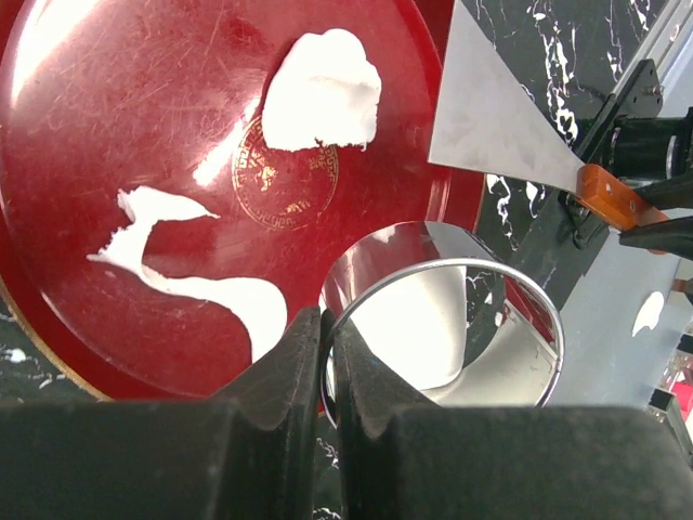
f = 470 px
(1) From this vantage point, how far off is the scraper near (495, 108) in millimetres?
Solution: 242mm.
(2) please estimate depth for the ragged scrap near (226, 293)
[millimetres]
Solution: 262mm.
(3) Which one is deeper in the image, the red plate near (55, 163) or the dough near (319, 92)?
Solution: The dough.
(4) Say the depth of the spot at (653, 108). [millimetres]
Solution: 527mm.
